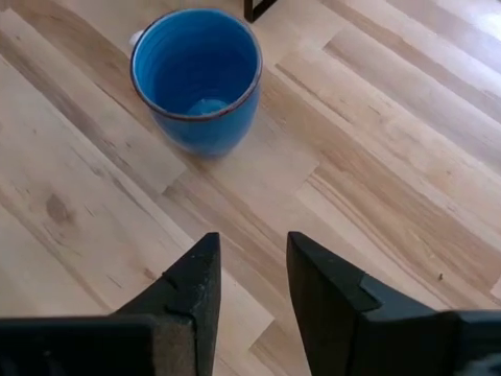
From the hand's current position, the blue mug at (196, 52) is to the left.
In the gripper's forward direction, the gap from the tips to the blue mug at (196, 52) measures 0.187 meters.
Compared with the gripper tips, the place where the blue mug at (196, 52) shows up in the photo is higher.
